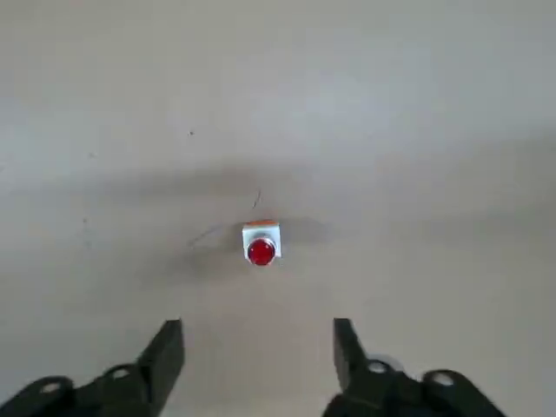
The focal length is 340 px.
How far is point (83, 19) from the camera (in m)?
0.334
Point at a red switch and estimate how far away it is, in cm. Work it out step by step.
Position in the image: (262, 251)
Edges: (261, 238), (261, 265)
Span in pixels = 265 - 238 = 27 px
Real span ≈ 2.4 cm
Distance = focal length · real span / span in pixels = 340 · 2.4 / 27 = 30.2 cm
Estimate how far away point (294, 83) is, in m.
0.350
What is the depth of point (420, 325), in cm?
40.7
